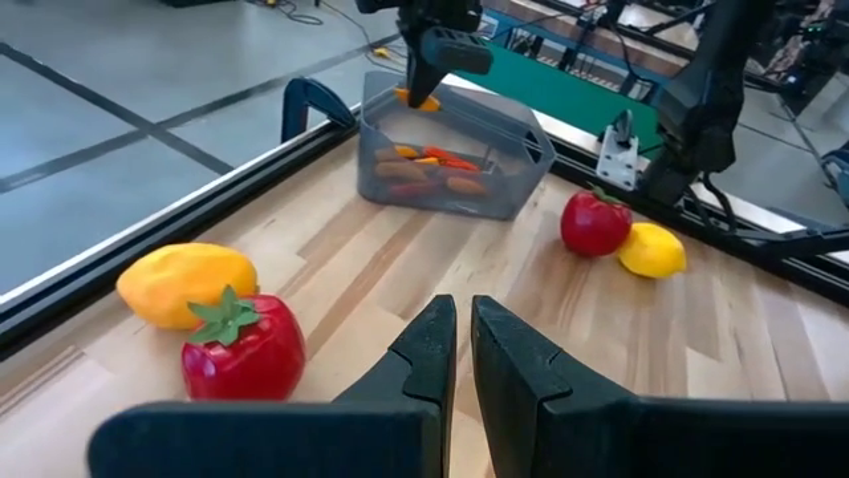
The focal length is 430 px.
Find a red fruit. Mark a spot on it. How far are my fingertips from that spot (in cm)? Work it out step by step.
Where the fingertips would meet: at (466, 317), depth ~ 11.0 cm
Red fruit: at (243, 351), depth ~ 21.9 cm
Ahead = object depth - fingertip depth = 21.9 - 11.0 = 10.9 cm
Right of the fingertips ~ -10.4 cm
Down from the fingertips ~ 3.6 cm
Distance = sqrt(ahead**2 + right**2 + down**2) = sqrt(10.9**2 + (-10.4)**2 + 3.6**2) = 15.5 cm
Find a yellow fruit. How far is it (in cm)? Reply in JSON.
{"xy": [183, 274], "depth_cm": 25.4}
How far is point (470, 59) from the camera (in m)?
0.347
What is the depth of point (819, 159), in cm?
337.1
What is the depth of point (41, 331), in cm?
25.8
